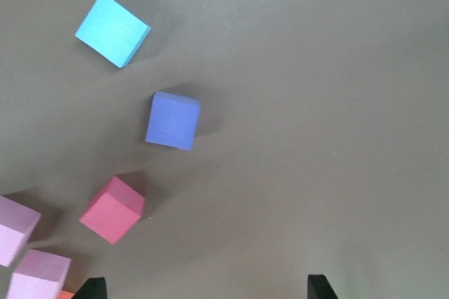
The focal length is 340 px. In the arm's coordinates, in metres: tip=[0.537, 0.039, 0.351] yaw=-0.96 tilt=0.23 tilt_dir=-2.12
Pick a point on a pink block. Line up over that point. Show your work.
Pink block: at (1, 230)
Where the gripper would land: (197, 121)
Gap right in the picture: about -0.269 m
Gap up in the picture: about -0.124 m
Picture right, in the arm's axes = (cos(yaw), sin(yaw)) = (cos(-0.96), sin(-0.96)) = (0.574, -0.819)
Picture up, in the arm's axes = (-sin(yaw), cos(yaw)) = (0.819, 0.574)
Move = gap right * picture right + gap up * picture up = -0.269 * (0.574, -0.819) + (-0.124) * (0.819, 0.574) = (-0.256, 0.149) m
Target = tip + move = (0.537, 0.039) + (-0.256, 0.149) = (0.281, 0.188) m
Distance to move = sqrt((-0.256)^2 + 0.149^2) = 0.296 m
Lined up to begin with (within 0.02 m)? 0.296 >= 0.02, so no
